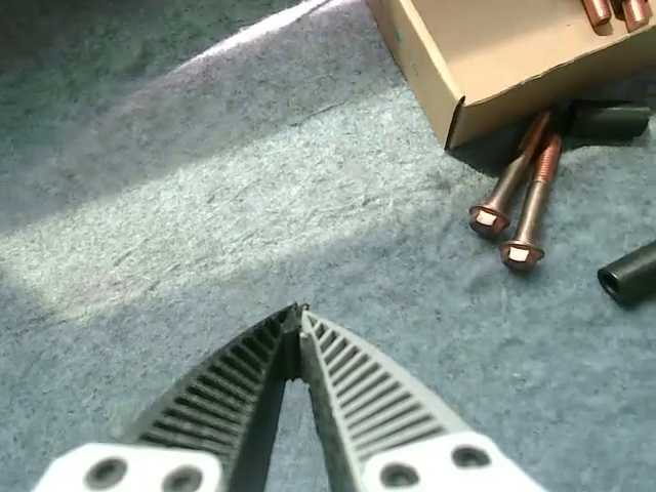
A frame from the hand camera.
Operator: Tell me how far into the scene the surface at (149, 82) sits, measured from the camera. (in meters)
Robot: 0.292 metres
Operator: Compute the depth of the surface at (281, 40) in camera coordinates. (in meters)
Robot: 0.286 metres
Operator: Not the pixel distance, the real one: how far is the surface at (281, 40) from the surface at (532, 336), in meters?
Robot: 0.221 metres
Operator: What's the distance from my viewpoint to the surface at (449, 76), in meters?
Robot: 0.205 metres
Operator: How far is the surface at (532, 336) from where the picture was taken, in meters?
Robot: 0.223 metres
